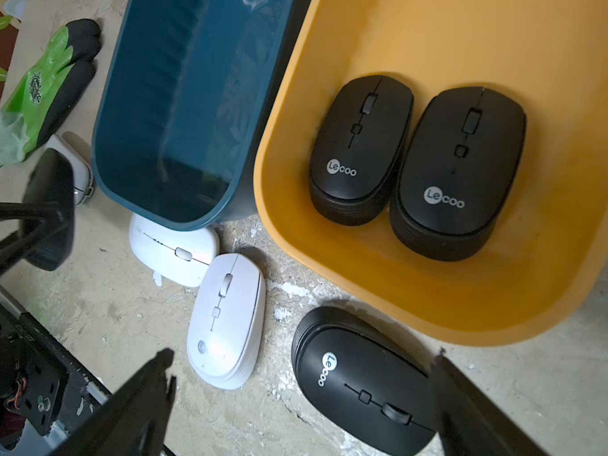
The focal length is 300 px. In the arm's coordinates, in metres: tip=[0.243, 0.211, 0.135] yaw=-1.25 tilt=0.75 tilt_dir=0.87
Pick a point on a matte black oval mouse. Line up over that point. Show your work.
Matte black oval mouse: pixel (360, 379)
Where the gripper would land: (377, 309)
Gap right in the picture ≈ -0.006 m
Gap up in the picture ≈ -0.036 m
Picture right, in the arm's axes = (cos(yaw), sin(yaw)) = (cos(-1.25), sin(-1.25)) = (0.315, -0.949)
Picture up, in the arm's axes = (-sin(yaw), cos(yaw)) = (0.949, 0.315)
Move = gap right × picture right + gap up × picture up = -0.006 × (0.315, -0.949) + (-0.036) × (0.949, 0.315) = (-0.036, -0.006) m
Goal = tip + move = (0.243, 0.211) + (-0.036, -0.006) = (0.207, 0.205) m
Length of the move = √((-0.036)² + (-0.006)²) = 0.036 m
Already lined up (within 0.02 m)? 0.036 ≥ 0.02, so no
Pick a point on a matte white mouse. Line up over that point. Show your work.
Matte white mouse: pixel (223, 339)
Where the gripper would land: (377, 309)
Gap right in the picture ≈ -0.108 m
Gap up in the picture ≈ -0.024 m
Picture right, in the arm's axes = (cos(yaw), sin(yaw)) = (cos(-1.25), sin(-1.25)) = (0.315, -0.949)
Picture up, in the arm's axes = (-sin(yaw), cos(yaw)) = (0.949, 0.315)
Move = gap right × picture right + gap up × picture up = -0.108 × (0.315, -0.949) + (-0.024) × (0.949, 0.315) = (-0.057, 0.095) m
Goal = tip + move = (0.243, 0.211) + (-0.057, 0.095) = (0.186, 0.306) m
Length of the move = √((-0.057)² + 0.095²) = 0.111 m
Already lined up (within 0.02 m)? 0.111 ≥ 0.02, so no
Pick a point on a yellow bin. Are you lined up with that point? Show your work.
Yellow bin: pixel (574, 22)
Where the gripper would land: (377, 309)
Gap right in the picture ≈ 0.120 m
Gap up in the picture ≈ 0.157 m
Picture right, in the arm's axes = (cos(yaw), sin(yaw)) = (cos(-1.25), sin(-1.25)) = (0.315, -0.949)
Picture up, in the arm's axes = (-sin(yaw), cos(yaw)) = (0.949, 0.315)
Move = gap right × picture right + gap up × picture up = 0.120 × (0.315, -0.949) + 0.157 × (0.949, 0.315) = (0.187, -0.064) m
Goal = tip + move = (0.243, 0.211) + (0.187, -0.064) = (0.430, 0.147) m
Length of the move = √(0.187² + (-0.064)²) = 0.198 m
Lined up (within 0.02 m)? 0.198 ≥ 0.02, so no
